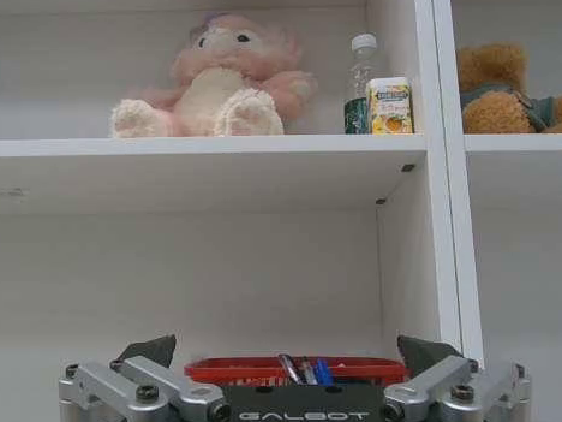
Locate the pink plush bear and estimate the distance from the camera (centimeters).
219,78, 62 cm
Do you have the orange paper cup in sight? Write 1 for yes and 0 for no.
0
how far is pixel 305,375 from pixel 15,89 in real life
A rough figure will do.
~64 cm
